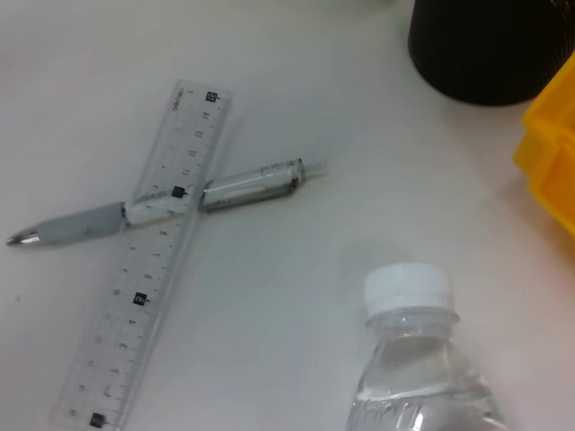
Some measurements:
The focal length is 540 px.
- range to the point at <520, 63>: 24.2 cm
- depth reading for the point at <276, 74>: 28.6 cm
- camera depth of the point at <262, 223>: 25.2 cm
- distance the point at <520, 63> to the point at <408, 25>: 7.3 cm
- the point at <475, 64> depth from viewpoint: 24.7 cm
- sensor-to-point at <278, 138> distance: 27.0 cm
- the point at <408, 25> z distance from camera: 29.3 cm
